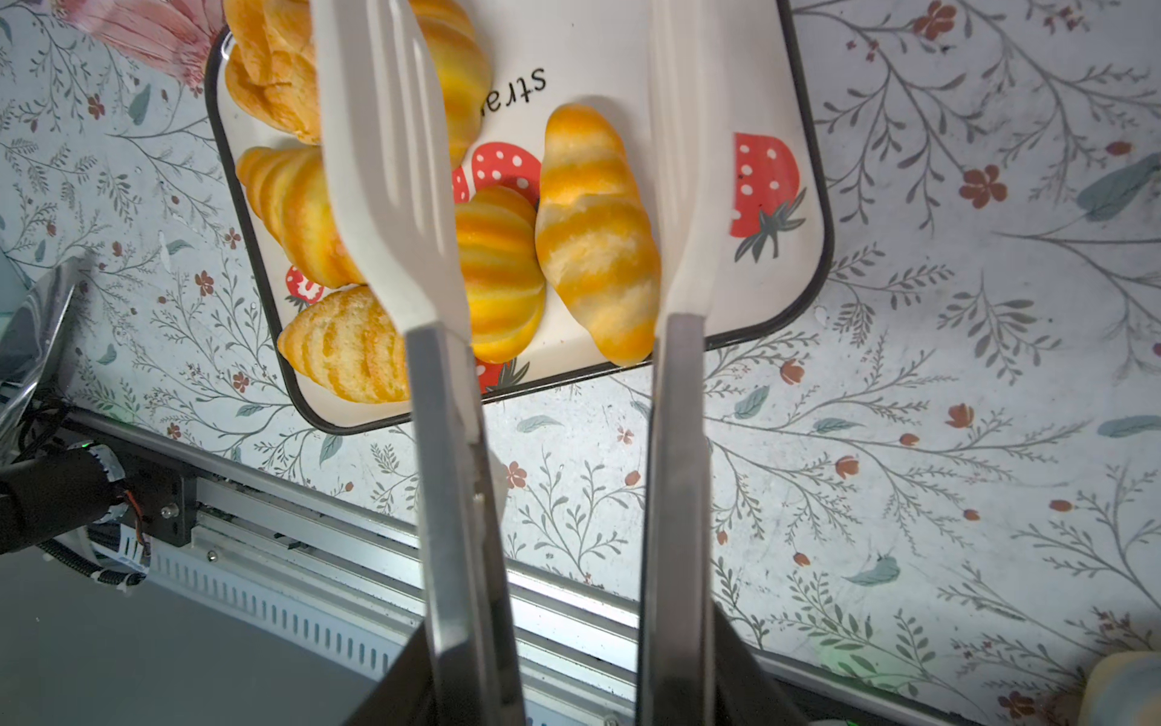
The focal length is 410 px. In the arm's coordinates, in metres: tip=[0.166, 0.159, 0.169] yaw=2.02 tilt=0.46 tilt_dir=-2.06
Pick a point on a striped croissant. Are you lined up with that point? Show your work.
Striped croissant: at (593, 232)
Where the gripper would land: (646, 416)
Gap right in the image ≈ -0.021 m
Gap up in the image ≈ 0.095 m
Image right, in the arm's axes = (cos(yaw), sin(yaw)) = (cos(2.02), sin(2.02)) = (-0.434, 0.901)
Image up, in the arm's axes = (-sin(yaw), cos(yaw)) = (-0.901, -0.434)
Move = gap right × image right + gap up × image up = -0.021 × (-0.434, 0.901) + 0.095 × (-0.901, -0.434) = (-0.076, -0.060) m
Goal = tip + move = (0.166, 0.159) + (-0.076, -0.060) = (0.090, 0.099) m
Length of the move = √((-0.076)² + (-0.060)²) = 0.097 m
Lined up (within 0.02 m)? 0.097 ≥ 0.02, so no
